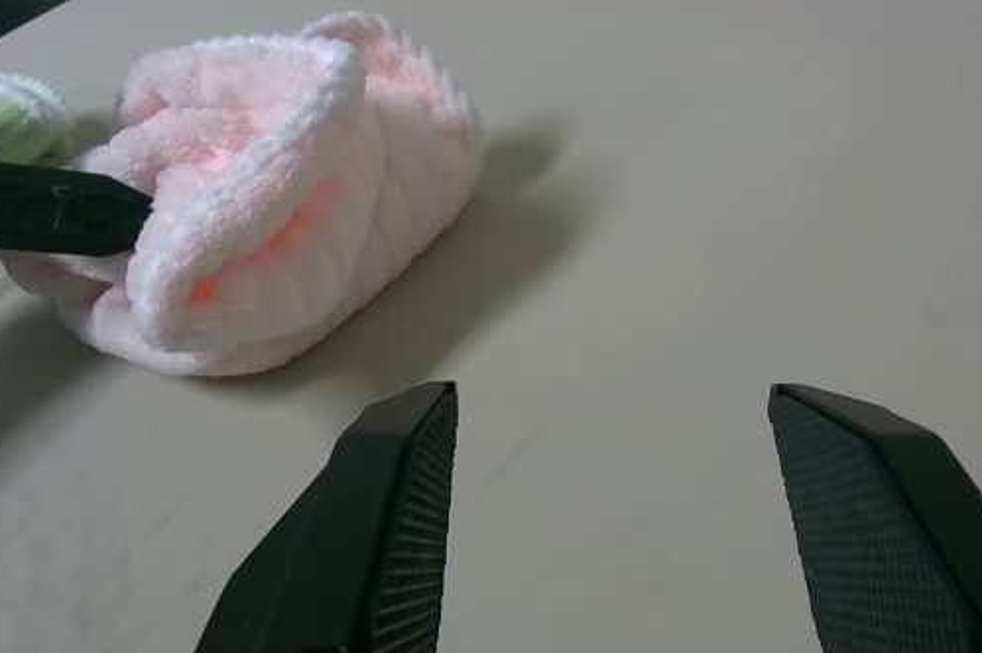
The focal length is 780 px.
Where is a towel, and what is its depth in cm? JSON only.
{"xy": [304, 160], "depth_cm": 22.0}
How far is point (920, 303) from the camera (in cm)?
22.5
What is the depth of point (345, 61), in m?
0.235
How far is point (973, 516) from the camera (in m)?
0.067
